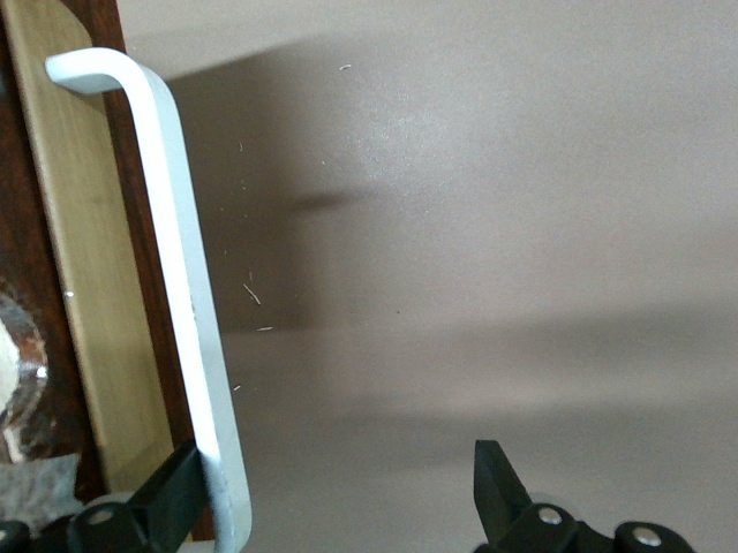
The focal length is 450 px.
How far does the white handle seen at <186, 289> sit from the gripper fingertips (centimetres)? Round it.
Roughly 8 centimetres.
